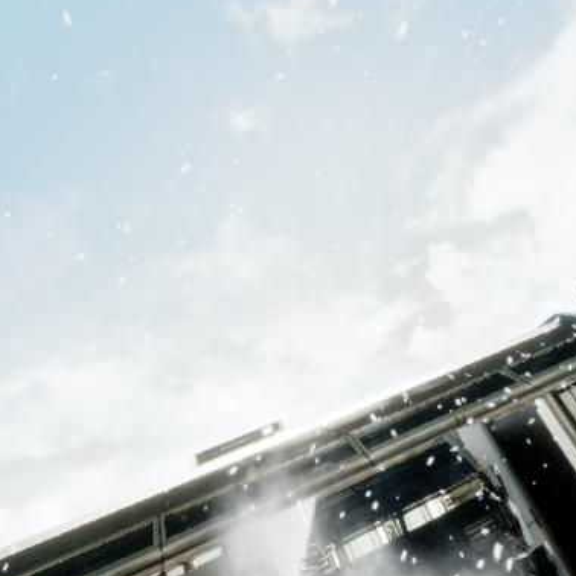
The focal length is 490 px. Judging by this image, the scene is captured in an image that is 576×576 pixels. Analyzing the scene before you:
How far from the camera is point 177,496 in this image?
9933mm

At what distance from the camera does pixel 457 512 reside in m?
15.6

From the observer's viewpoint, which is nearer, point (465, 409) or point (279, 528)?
point (279, 528)

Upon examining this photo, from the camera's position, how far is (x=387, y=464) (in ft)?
27.0

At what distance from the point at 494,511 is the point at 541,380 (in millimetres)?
7370

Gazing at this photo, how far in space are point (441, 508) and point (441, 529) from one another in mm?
612

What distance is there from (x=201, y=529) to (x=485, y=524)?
36.8ft

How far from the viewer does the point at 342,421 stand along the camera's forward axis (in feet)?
36.1

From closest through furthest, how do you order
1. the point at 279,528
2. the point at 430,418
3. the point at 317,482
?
1. the point at 279,528
2. the point at 317,482
3. the point at 430,418

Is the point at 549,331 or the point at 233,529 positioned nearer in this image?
the point at 233,529

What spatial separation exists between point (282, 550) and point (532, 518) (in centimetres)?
388

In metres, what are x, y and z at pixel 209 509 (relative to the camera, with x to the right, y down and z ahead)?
(-1.88, 5.50, 12.27)

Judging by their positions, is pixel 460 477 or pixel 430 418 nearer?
pixel 430 418

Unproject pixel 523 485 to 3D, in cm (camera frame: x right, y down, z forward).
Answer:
(390, 327, 787)

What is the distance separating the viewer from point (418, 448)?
8386 millimetres

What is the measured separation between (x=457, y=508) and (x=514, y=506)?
9.21m

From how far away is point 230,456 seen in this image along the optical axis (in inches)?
429

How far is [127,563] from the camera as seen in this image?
25.0ft

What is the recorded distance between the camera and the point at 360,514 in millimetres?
15239

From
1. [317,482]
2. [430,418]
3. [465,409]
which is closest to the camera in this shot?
[317,482]

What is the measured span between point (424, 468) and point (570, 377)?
712 centimetres

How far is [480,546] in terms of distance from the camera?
592 inches

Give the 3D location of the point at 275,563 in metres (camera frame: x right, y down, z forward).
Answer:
(-0.15, 3.82, 6.85)
